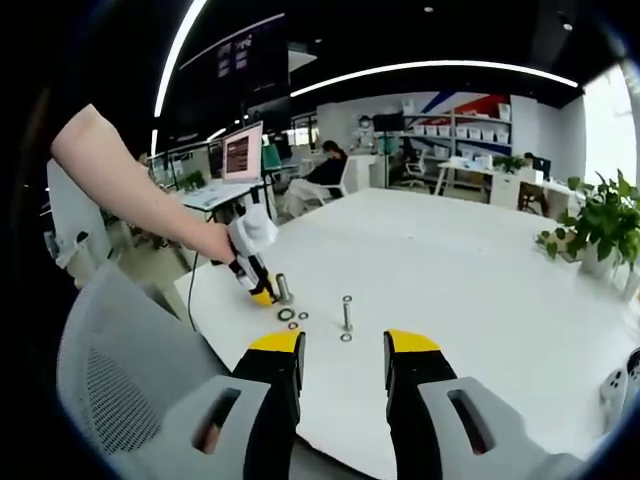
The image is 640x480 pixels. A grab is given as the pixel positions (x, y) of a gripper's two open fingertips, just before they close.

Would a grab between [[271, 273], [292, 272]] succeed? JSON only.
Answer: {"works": false, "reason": "misses"}

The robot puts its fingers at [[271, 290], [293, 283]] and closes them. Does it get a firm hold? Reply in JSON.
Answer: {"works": true}

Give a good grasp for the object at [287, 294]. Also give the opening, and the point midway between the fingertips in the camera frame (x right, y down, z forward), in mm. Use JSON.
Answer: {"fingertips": [[271, 286], [294, 287]], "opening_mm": 51, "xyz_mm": [-110, 97, 410]}

